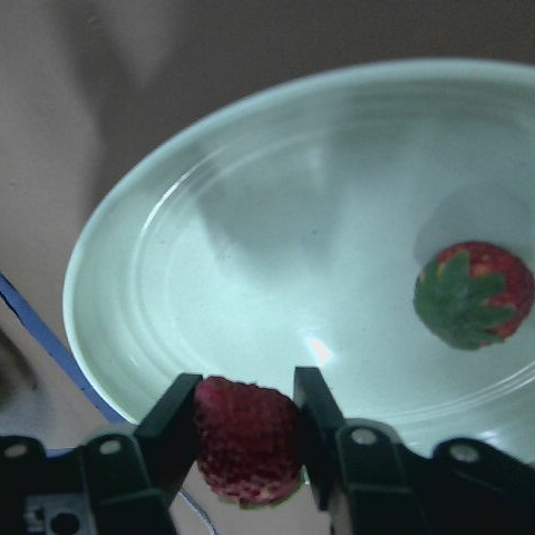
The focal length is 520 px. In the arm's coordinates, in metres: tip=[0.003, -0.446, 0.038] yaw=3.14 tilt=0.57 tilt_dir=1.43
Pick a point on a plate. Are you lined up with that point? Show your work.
Plate: at (262, 247)
Where the gripper would land: (250, 305)
Error right in the image: about 0.003 m
Error up in the image: about 0.027 m
Image right, in the arm's axes = (cos(yaw), sin(yaw)) = (cos(3.14), sin(3.14)) = (-1.000, 0.002)
Image up, in the arm's axes = (-sin(yaw), cos(yaw)) = (-0.002, -1.000)
Move = error right * image right + error up * image up = 0.003 * (-1.000, 0.002) + 0.027 * (-0.002, -1.000) = (-0.003, -0.027) m
New position = tip + move = (0.003, -0.446) + (-0.003, -0.027) = (0.000, -0.473) m
Distance to move = sqrt((-0.003)^2 + (-0.027)^2) = 0.027 m
Lined up (within 0.02 m)? 0.027 >= 0.02, so no
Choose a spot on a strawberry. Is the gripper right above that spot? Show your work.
Strawberry: at (475, 290)
Where the gripper would land: (250, 305)
Error right in the image: about 0.061 m
Error up in the image: about 0.033 m
Image right, in the arm's axes = (cos(yaw), sin(yaw)) = (cos(3.14), sin(3.14)) = (-1.000, 0.002)
Image up, in the arm's axes = (-sin(yaw), cos(yaw)) = (-0.002, -1.000)
Move = error right * image right + error up * image up = 0.061 * (-1.000, 0.002) + 0.033 * (-0.002, -1.000) = (-0.061, -0.033) m
New position = tip + move = (0.003, -0.446) + (-0.061, -0.033) = (-0.058, -0.479) m
Distance to move = sqrt((-0.061)^2 + (-0.033)^2) = 0.069 m
Lined up (within 0.02 m)? 0.069 >= 0.02, so no
